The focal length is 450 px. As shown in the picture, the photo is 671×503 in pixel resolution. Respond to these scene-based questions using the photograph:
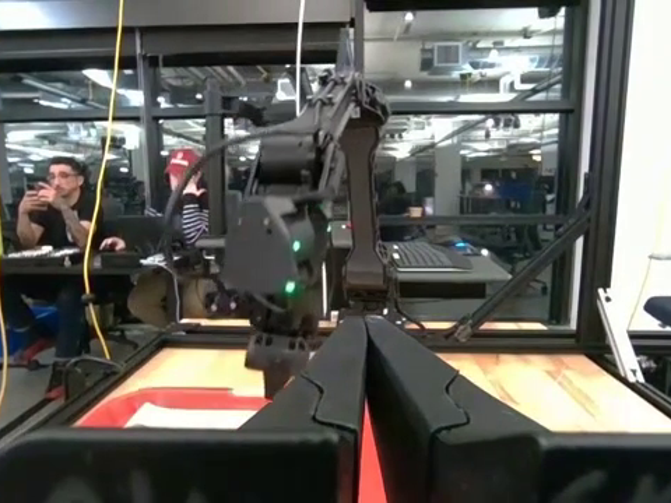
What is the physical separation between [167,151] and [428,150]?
206.3cm

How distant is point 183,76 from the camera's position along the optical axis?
11.175 feet

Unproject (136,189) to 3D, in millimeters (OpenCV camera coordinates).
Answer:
(-1592, -496, 3558)

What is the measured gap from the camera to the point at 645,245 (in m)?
2.575

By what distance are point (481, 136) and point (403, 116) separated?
0.641 metres

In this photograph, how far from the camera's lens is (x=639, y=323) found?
7.552ft

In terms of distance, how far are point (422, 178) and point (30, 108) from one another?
324.1 centimetres

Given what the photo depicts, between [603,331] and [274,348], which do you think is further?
[603,331]

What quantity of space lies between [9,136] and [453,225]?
3.708 metres

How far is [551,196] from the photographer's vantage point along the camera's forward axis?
3.666 m

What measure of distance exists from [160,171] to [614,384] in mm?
3431

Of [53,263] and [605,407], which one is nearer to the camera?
[605,407]

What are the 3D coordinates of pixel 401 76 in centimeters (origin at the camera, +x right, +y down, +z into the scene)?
(52.1, -138.4, 359.2)

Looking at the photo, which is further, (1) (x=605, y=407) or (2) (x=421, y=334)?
(2) (x=421, y=334)

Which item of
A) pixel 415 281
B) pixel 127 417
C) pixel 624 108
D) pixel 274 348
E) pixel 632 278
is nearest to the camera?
pixel 274 348

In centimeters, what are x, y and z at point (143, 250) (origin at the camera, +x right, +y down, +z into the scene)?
(-107.4, -0.4, 248.7)

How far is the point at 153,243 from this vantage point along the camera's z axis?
2628mm

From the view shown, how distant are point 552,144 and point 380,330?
13.193 feet

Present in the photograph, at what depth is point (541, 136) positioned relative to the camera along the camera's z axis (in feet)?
11.878

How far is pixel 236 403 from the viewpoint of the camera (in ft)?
1.815

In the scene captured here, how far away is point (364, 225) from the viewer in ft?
2.317

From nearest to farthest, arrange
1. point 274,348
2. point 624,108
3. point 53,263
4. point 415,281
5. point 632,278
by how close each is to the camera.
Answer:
1. point 274,348
2. point 624,108
3. point 415,281
4. point 53,263
5. point 632,278

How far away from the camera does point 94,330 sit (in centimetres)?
276.8
